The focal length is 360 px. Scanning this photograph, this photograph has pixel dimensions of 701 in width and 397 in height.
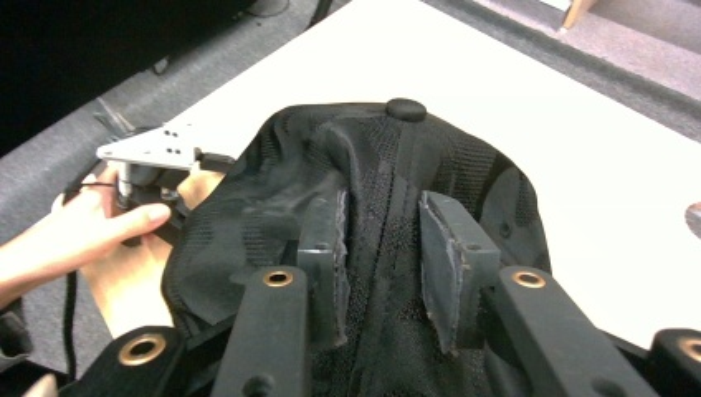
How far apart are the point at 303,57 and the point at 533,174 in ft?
1.20

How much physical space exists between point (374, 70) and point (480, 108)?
159 mm

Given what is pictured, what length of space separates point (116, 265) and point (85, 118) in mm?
1358

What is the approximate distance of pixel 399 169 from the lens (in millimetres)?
122

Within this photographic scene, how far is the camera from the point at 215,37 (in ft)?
5.27

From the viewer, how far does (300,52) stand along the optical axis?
0.55 m

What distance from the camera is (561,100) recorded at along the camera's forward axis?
454 millimetres

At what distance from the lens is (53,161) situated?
1328mm

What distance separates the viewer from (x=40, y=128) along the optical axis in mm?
1298

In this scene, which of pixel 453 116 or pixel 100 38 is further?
pixel 100 38

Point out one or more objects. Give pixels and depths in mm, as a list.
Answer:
- button (405, 108): 143 mm

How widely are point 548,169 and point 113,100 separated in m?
1.64

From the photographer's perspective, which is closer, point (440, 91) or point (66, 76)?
point (440, 91)

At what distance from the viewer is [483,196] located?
0.17 m

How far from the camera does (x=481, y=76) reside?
1.601 ft

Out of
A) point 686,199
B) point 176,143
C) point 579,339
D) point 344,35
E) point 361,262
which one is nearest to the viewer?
point 579,339

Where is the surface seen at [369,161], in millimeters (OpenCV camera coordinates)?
(7, -13, 122)

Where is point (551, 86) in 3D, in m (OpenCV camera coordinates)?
(0.265, -0.148, 0.467)
